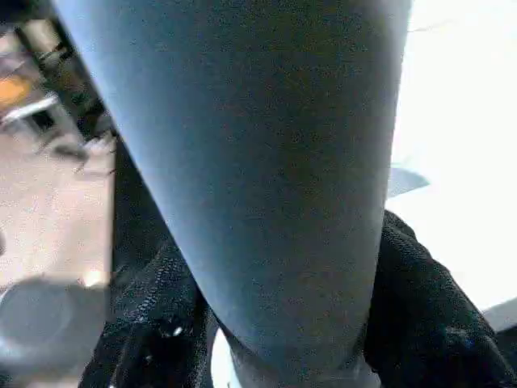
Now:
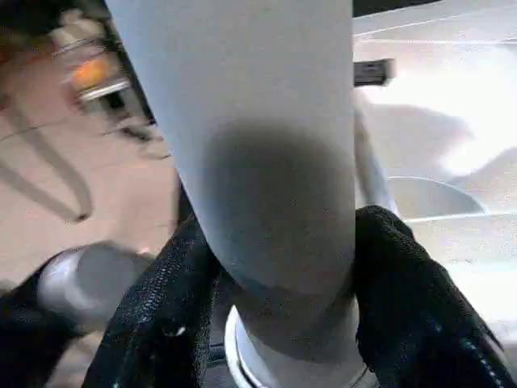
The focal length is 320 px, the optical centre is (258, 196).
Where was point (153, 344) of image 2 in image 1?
on the gripper
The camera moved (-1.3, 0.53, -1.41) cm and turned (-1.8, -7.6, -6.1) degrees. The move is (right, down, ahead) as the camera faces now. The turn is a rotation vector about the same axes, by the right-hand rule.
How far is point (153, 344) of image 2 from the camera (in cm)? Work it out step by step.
Same point in image 1: it moves with the camera, so can't triangulate
Depth by eye ~ 6.2 cm
